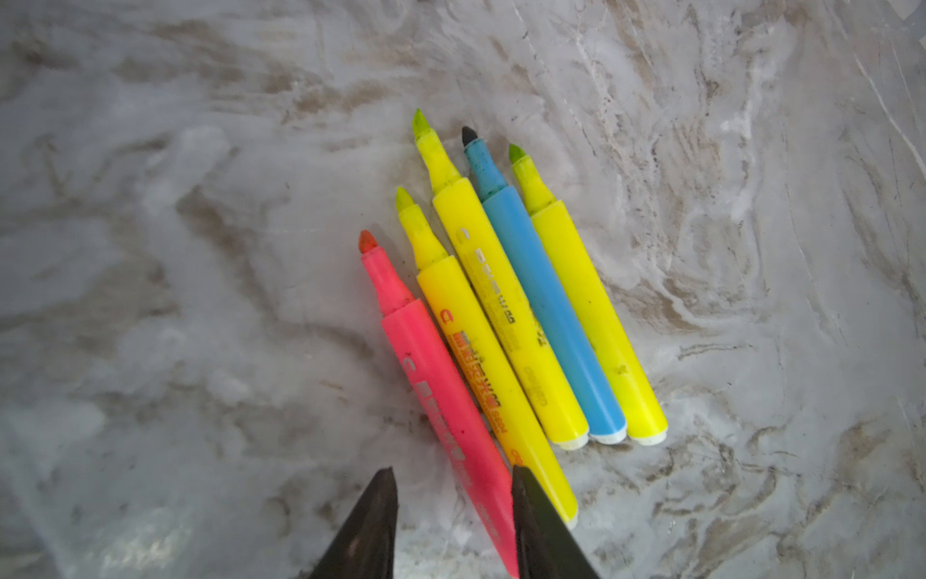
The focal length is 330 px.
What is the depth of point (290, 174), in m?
0.10
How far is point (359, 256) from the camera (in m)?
0.11
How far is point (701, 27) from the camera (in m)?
0.18
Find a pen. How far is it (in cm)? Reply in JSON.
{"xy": [480, 469], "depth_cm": 10.4}
